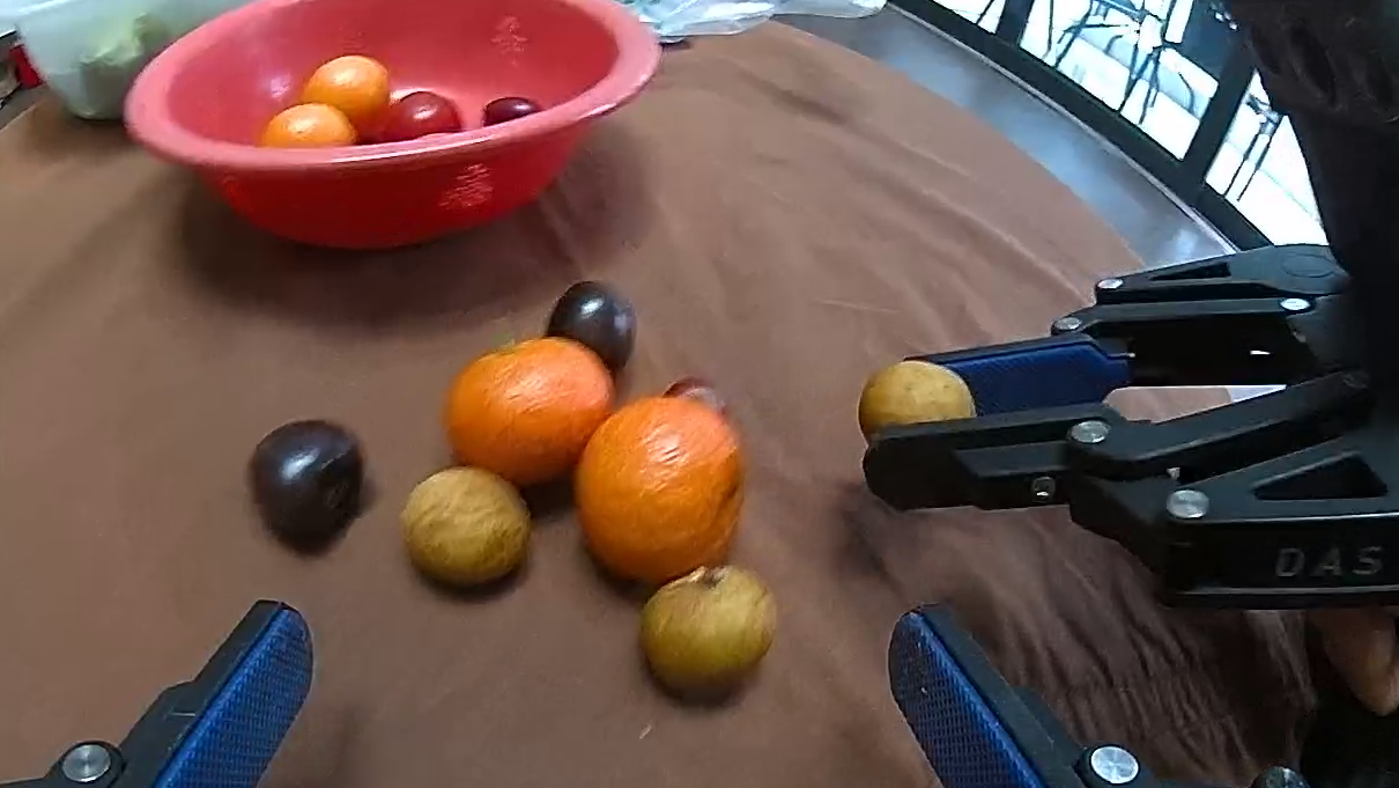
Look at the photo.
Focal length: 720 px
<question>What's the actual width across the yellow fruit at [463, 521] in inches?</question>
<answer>1.1</answer>
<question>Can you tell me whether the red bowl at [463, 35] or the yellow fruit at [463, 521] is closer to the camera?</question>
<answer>yellow fruit</answer>
